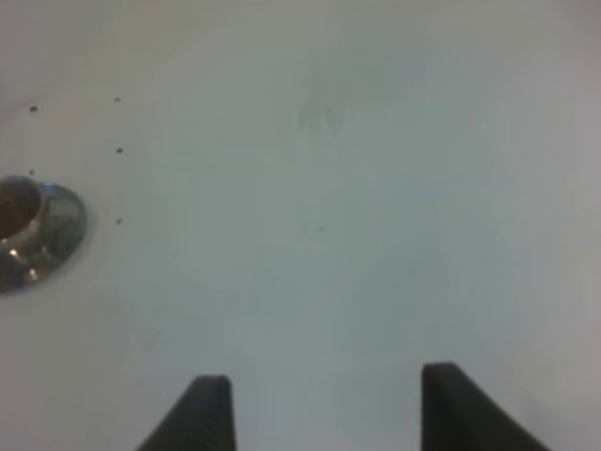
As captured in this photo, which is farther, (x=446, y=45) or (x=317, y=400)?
(x=446, y=45)

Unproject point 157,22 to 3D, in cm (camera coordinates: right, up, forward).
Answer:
(-9.8, 13.9, 46.3)

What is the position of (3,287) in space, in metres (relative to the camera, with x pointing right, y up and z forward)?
(-0.144, -0.030, 0.326)

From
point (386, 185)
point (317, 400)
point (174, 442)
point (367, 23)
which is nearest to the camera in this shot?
point (174, 442)

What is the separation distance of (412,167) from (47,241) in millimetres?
189

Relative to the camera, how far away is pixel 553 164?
0.34m

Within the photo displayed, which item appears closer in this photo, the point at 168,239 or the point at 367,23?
the point at 168,239

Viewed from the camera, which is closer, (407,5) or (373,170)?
(373,170)

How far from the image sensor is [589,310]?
290mm

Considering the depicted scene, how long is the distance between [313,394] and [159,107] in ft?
0.69

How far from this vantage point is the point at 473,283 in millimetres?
304

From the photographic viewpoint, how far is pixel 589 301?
292 millimetres

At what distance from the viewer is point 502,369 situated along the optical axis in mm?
276

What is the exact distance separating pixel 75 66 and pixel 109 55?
0.92 inches

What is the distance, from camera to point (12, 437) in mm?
280

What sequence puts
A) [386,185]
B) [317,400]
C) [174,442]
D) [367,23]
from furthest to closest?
[367,23]
[386,185]
[317,400]
[174,442]

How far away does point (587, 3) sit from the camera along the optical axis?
425mm

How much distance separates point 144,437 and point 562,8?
351mm

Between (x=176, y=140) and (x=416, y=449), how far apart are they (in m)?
0.22

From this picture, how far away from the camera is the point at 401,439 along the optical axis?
0.860 ft

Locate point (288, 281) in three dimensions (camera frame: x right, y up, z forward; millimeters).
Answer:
(-6, -26, 315)

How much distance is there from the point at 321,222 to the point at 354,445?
11.5 centimetres

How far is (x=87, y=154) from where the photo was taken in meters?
0.39
